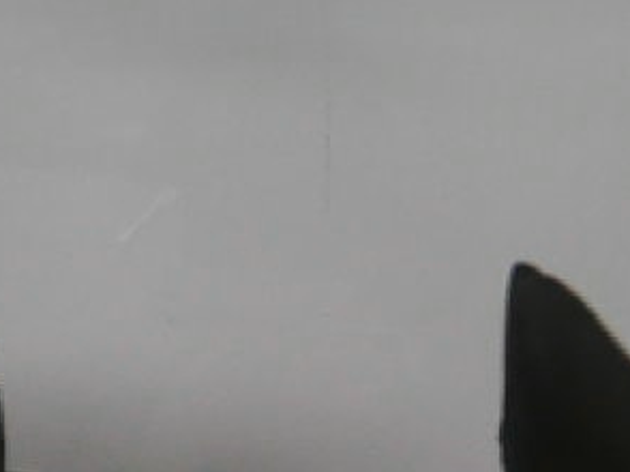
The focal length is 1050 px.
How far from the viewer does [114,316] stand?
37.4 cm

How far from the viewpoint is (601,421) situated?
9.4 centimetres

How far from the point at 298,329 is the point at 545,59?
12.7 cm

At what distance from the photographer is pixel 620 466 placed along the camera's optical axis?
0.091m

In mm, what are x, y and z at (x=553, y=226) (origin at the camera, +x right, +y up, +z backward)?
(78, 4, -355)

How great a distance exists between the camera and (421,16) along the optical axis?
12.41 inches

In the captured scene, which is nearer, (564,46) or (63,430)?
(564,46)

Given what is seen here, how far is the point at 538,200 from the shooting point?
1.148 feet

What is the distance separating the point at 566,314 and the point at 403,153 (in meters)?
0.226

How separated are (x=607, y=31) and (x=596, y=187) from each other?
2.13 inches

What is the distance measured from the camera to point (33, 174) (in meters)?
0.344

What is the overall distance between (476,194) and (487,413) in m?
0.091

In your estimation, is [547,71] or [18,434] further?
[18,434]

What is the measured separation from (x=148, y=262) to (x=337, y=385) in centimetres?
8.3

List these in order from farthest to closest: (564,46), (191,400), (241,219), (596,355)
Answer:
(191,400), (241,219), (564,46), (596,355)

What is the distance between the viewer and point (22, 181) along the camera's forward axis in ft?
1.132

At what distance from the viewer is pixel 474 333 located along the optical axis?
37.8 cm

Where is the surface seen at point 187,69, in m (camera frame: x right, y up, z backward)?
(-0.040, 0.051, -0.324)

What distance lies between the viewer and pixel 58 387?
39.0cm

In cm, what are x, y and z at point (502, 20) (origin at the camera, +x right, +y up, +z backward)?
(5.6, 6.4, -31.6)

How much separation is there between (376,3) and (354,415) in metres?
0.158

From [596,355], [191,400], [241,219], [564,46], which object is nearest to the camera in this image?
[596,355]
